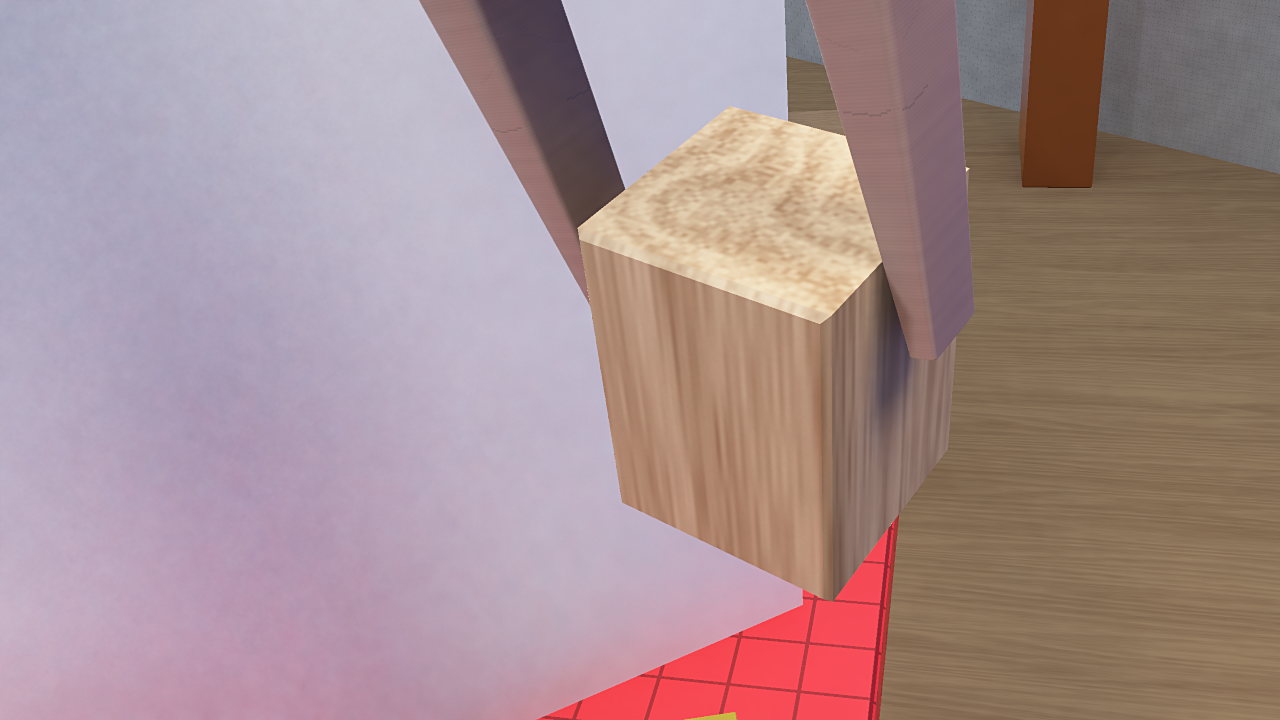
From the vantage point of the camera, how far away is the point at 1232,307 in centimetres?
223.9

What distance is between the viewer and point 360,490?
1.186 feet

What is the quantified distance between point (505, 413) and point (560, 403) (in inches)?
0.71

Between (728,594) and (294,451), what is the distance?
0.572 ft

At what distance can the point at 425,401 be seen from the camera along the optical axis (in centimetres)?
36.0

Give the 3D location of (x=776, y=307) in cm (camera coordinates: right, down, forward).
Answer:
(1.9, -0.7, 17.1)

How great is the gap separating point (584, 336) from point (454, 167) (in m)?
0.069

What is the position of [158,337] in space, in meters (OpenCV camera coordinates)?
(-0.122, -0.006, 0.316)

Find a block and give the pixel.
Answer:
(760, 352)

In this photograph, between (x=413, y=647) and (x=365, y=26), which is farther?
(x=413, y=647)

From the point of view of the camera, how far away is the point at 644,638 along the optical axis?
439mm

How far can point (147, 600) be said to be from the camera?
344 millimetres

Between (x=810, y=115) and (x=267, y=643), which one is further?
(x=810, y=115)

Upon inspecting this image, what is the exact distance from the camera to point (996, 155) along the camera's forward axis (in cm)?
300.4

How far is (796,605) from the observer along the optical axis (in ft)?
1.538

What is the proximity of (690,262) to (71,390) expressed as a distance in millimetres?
200

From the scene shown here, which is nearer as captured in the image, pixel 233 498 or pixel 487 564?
pixel 233 498

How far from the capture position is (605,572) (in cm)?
41.8
